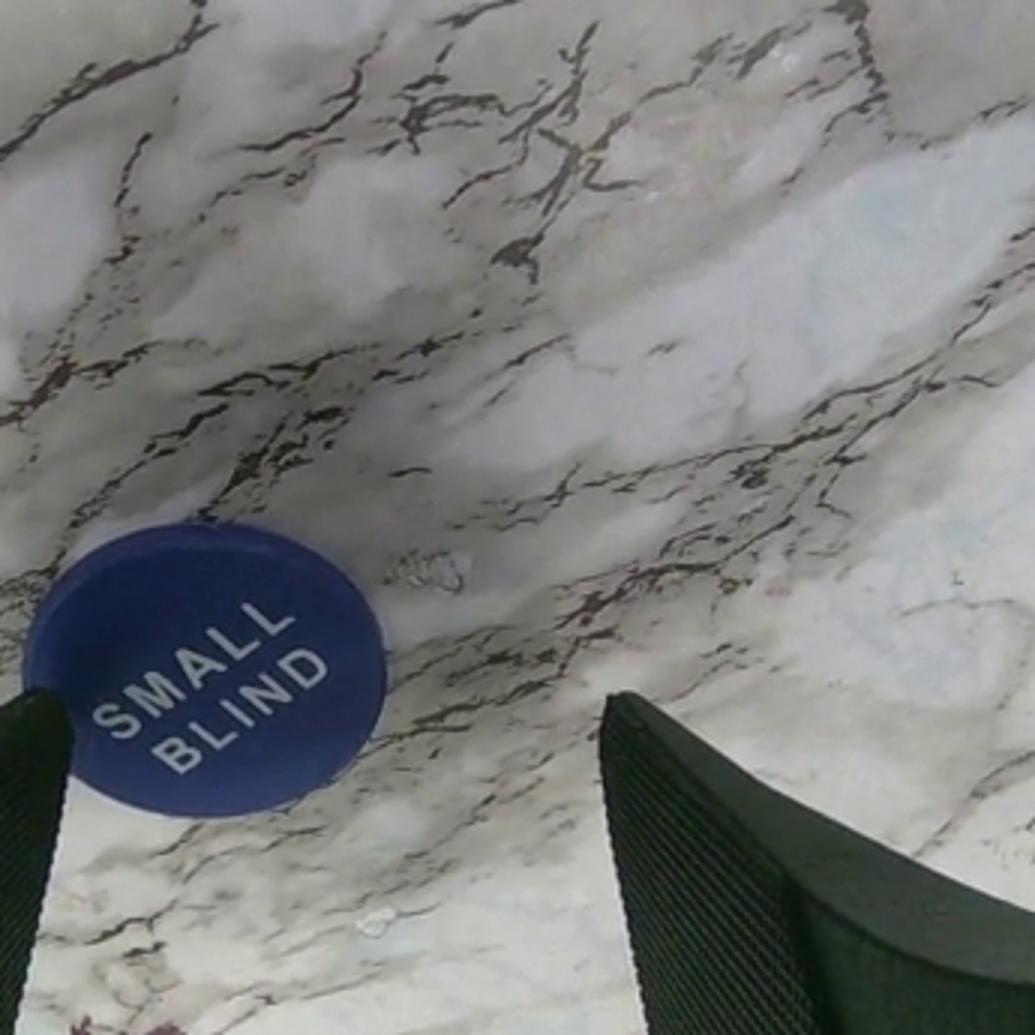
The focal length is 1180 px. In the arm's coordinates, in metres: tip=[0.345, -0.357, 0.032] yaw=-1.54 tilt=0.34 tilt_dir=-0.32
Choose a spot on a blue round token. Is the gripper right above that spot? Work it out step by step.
Blue round token: at (211, 655)
Where the gripper would land: (326, 674)
Offset right in the picture ≈ -0.015 m
Offset up in the picture ≈ 0.004 m
Picture right, in the arm's axes = (cos(yaw), sin(yaw)) = (cos(-1.54), sin(-1.54)) = (0.031, -1.000)
Picture up, in the arm's axes = (-sin(yaw), cos(yaw)) = (1.000, 0.031)
Move = offset right · picture right + offset up · picture up = -0.015 · (0.031, -1.000) + 0.004 · (1.000, 0.031) = (0.004, 0.015) m
Goal = tip + move = (0.345, -0.357) + (0.004, 0.015) = (0.349, -0.342) m
Length of the move = √(0.004² + 0.015²) = 0.016 m
Lined up (within 0.02 m)? 0.016 < 0.02, so yes
